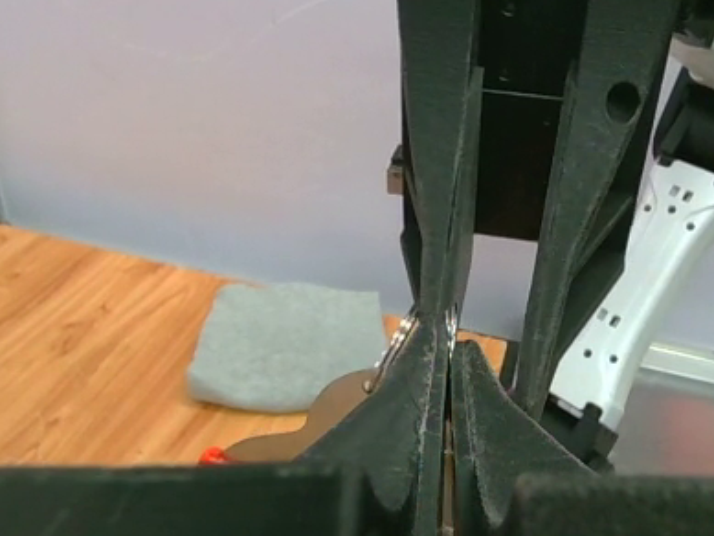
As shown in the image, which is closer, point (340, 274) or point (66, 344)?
point (66, 344)

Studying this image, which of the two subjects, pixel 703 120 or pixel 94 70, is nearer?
pixel 703 120

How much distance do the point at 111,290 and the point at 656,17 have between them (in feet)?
2.522

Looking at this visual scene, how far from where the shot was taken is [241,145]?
85.1 centimetres

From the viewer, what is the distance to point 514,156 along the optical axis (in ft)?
0.678

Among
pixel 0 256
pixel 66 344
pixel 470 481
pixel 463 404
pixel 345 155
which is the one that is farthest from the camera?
pixel 0 256

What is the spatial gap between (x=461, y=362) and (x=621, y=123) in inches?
3.09

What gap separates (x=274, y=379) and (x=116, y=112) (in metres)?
0.398

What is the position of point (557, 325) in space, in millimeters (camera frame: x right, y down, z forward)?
(49, 14, 170)

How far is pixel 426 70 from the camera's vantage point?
17.5 centimetres

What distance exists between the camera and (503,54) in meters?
0.190

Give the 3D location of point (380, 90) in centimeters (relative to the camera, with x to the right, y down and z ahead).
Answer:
(2.7, -18.8, 76.5)

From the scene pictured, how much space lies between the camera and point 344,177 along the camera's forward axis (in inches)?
32.61

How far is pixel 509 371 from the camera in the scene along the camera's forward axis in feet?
2.485

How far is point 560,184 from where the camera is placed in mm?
165

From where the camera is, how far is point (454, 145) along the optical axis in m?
0.174

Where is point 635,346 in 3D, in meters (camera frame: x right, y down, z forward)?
(0.195, 0.055, 0.481)

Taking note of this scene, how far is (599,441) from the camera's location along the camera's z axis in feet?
1.557

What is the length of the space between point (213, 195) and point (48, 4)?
272 millimetres

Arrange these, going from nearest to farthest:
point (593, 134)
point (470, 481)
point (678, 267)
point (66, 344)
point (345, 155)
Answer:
1. point (470, 481)
2. point (593, 134)
3. point (678, 267)
4. point (66, 344)
5. point (345, 155)

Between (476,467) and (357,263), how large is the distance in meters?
0.802

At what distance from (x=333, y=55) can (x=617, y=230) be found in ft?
1.999

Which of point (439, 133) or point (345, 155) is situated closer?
point (439, 133)
